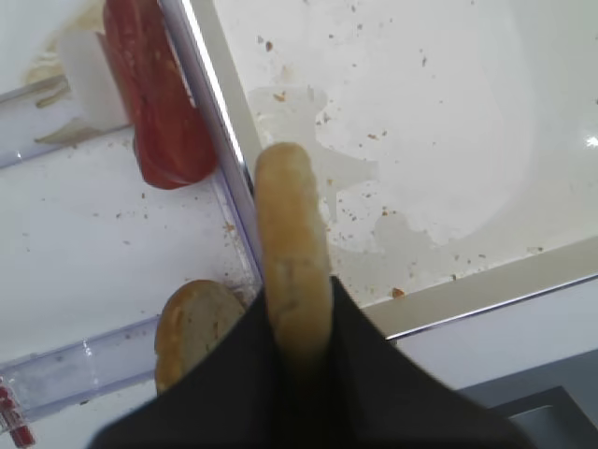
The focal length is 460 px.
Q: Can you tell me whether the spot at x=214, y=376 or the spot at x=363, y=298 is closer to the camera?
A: the spot at x=214, y=376
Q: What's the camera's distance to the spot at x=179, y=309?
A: 7.6 inches
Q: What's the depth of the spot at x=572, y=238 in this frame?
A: 10.1 inches
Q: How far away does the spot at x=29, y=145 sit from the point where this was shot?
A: 9.5 inches
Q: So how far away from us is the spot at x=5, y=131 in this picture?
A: 9.4 inches
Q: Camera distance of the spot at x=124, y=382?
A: 10.7 inches
